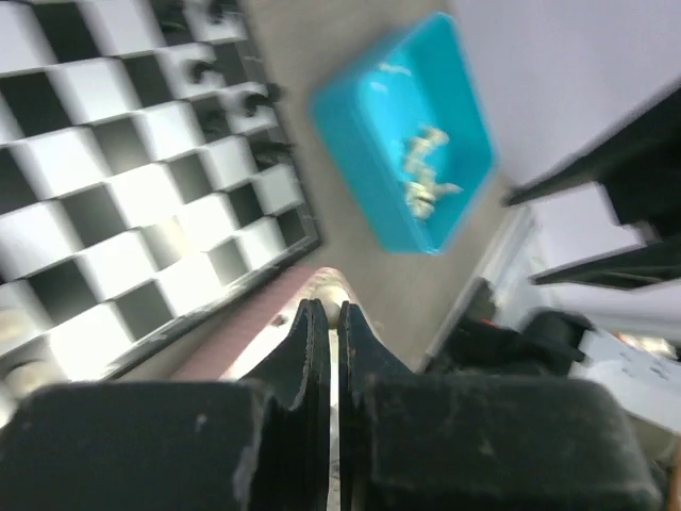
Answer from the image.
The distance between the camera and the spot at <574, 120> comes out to 590 millimetres.
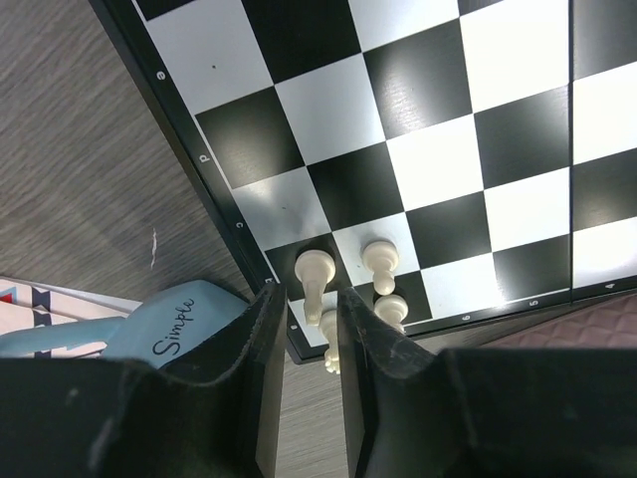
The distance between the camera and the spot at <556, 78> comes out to 129 millimetres.
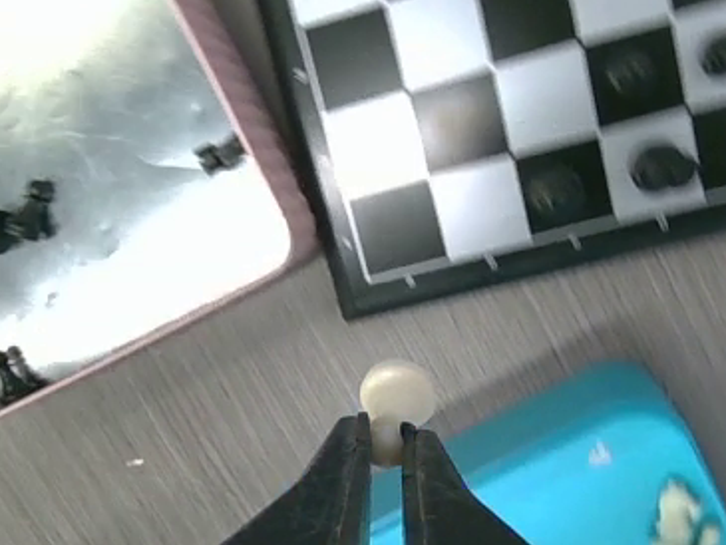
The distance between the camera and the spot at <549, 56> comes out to 279 millimetres.
